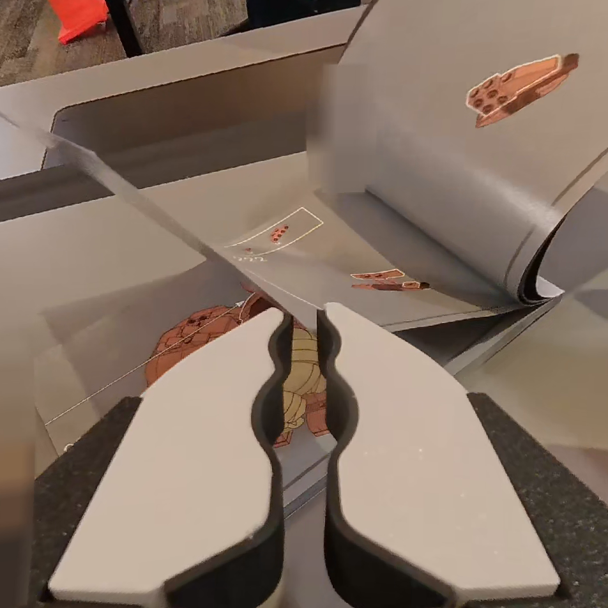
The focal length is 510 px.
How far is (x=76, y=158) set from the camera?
0.347 metres

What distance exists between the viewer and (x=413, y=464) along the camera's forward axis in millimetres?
78

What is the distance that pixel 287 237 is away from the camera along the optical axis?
255 millimetres

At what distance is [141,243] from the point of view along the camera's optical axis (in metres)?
0.278

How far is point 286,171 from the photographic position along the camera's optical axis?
0.302 meters

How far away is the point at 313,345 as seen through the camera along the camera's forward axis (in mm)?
209

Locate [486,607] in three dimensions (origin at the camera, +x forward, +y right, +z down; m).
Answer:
(0.059, 0.022, 0.037)

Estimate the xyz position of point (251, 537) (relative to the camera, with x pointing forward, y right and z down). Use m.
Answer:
(0.067, -0.007, 0.032)

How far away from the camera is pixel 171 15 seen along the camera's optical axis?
2.957m

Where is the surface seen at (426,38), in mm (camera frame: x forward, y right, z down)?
(217, 49, -105)

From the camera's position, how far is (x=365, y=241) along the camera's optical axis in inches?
9.66

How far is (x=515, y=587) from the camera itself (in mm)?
60
